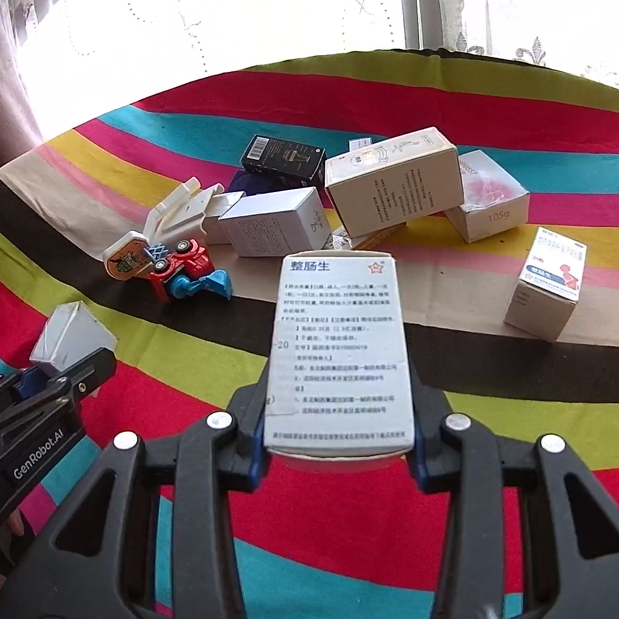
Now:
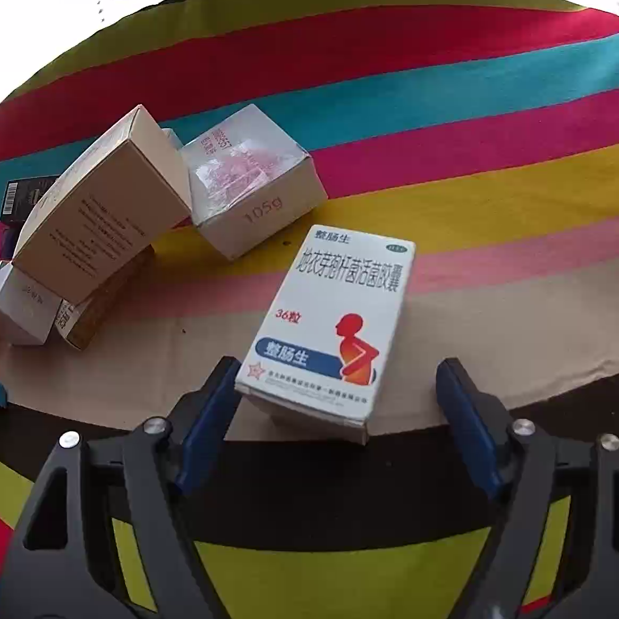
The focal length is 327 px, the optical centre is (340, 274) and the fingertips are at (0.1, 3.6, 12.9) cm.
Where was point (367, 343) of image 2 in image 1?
[573, 276]
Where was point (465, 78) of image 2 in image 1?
[605, 165]
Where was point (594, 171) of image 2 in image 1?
out of view
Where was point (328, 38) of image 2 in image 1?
[524, 117]
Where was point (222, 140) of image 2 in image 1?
[468, 168]
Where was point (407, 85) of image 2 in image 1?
[570, 163]
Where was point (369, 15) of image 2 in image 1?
[550, 106]
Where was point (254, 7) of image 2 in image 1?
[478, 79]
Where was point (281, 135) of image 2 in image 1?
[507, 175]
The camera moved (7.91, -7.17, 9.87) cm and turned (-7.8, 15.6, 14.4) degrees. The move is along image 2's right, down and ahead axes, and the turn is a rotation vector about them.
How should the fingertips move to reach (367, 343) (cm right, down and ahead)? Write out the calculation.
Same point in image 1: (573, 276)
Lens distortion: too large to triangulate
Depth ~ 9.1 cm
Right of the camera = (x - centre x) * depth / focal length = (367 - 340) * 9.1 / 327 = 0.8 cm
Down from the camera = (y - centre y) * depth / focal length = (343 - 274) * 9.1 / 327 = 1.9 cm
Offset = (right, down, depth) - fingertips = (0.8, 1.9, 9.1) - (0.1, 3.6, 12.9) = (0.7, -1.7, -3.8) cm
If I closed now, would that point be between the fingertips? no
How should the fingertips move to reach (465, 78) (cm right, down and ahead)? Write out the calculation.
Same point in image 1: (605, 165)
Lens distortion: too large to triangulate
Depth ~ 19.1 cm
Right of the camera ~ 9.0 cm
Down from the camera ~ -14.1 cm
Offset = (right, down, depth) - fingertips = (9.0, -14.1, 19.1) - (0.1, 3.6, 12.9) = (8.9, -17.7, 6.2) cm
If I closed now, would that point be between the fingertips? no
